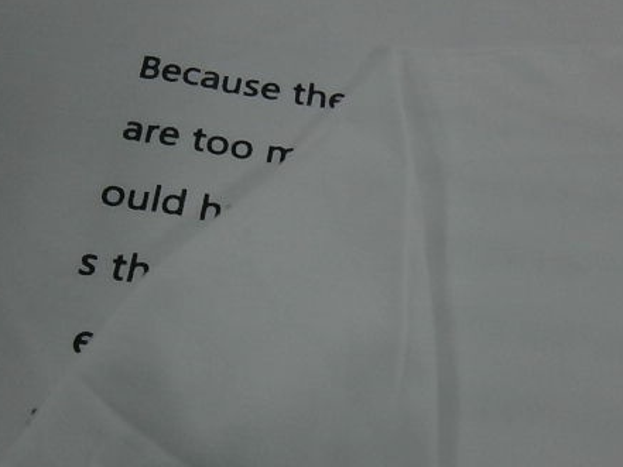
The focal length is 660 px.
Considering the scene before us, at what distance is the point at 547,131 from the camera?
0.732ft

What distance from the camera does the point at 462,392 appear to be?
18.4 centimetres

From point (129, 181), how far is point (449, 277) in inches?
3.98

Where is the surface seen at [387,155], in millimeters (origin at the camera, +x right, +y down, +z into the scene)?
(24, -25, 212)

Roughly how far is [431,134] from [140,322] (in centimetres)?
11.0

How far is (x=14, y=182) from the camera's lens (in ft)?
0.640

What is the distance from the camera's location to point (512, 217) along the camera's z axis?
209 millimetres

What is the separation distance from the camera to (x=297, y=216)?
0.655 ft

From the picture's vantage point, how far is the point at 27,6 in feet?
0.722

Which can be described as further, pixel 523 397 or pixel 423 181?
pixel 423 181

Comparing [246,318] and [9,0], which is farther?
[9,0]

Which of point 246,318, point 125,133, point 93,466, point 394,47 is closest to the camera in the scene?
point 93,466

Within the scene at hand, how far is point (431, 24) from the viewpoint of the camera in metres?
0.235

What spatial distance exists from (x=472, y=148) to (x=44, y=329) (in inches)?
5.61

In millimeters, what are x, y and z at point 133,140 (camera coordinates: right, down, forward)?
(-55, -29, 205)

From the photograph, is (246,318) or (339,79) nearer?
(246,318)

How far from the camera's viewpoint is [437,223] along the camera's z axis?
0.672 ft

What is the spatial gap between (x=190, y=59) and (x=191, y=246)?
2.63 inches

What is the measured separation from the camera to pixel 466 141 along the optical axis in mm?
218

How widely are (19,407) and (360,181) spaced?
0.387 feet

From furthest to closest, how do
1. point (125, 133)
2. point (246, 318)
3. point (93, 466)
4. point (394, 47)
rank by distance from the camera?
point (394, 47) → point (125, 133) → point (246, 318) → point (93, 466)

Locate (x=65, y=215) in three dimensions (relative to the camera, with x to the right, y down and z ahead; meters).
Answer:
(-0.072, -0.005, 0.193)

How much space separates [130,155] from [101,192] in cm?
1.5
